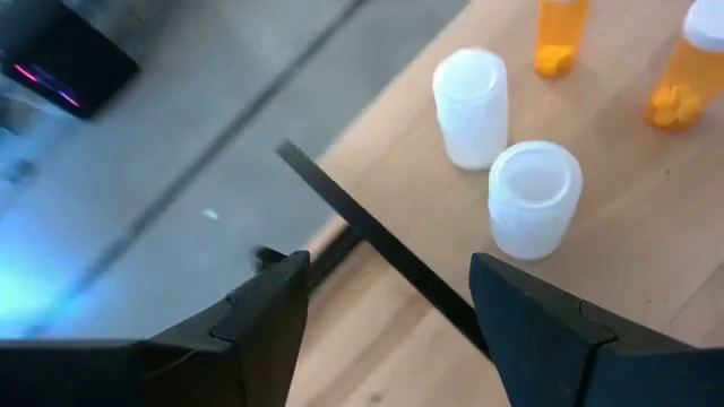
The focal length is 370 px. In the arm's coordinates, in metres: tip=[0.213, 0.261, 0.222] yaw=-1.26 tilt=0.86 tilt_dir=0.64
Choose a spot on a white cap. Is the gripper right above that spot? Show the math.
White cap: at (699, 37)
Where the gripper would land: (447, 316)
Error right in the image ≈ 0.114 m
Error up in the image ≈ 0.085 m
Image right, in the arm's axes = (cos(yaw), sin(yaw)) = (cos(-1.26), sin(-1.26)) = (0.306, -0.952)
Image up, in the arm's axes = (-sin(yaw), cos(yaw)) = (0.952, 0.306)
Move = error right · image right + error up · image up = 0.114 · (0.306, -0.952) + 0.085 · (0.952, 0.306) = (0.116, -0.083) m
Target = tip + move = (0.213, 0.261) + (0.116, -0.083) = (0.329, 0.178) m
Distance to move = √(0.116² + (-0.083)²) = 0.143 m
Lined up (within 0.02 m)? 0.143 ≥ 0.02, so no
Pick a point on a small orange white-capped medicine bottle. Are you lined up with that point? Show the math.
Small orange white-capped medicine bottle: at (557, 58)
Where the gripper would land: (447, 316)
Error right in the image ≈ 0.077 m
Error up in the image ≈ 0.129 m
Image right, in the arm's axes = (cos(yaw), sin(yaw)) = (cos(-1.26), sin(-1.26)) = (0.306, -0.952)
Image up, in the arm's axes = (-sin(yaw), cos(yaw)) = (0.952, 0.306)
Move = error right · image right + error up · image up = 0.077 · (0.306, -0.952) + 0.129 · (0.952, 0.306) = (0.146, -0.034) m
Target = tip + move = (0.213, 0.261) + (0.146, -0.034) = (0.359, 0.227) m
Distance to move = √(0.146² + (-0.034)²) = 0.150 m
Lined up (within 0.02 m)? 0.150 ≥ 0.02, so no
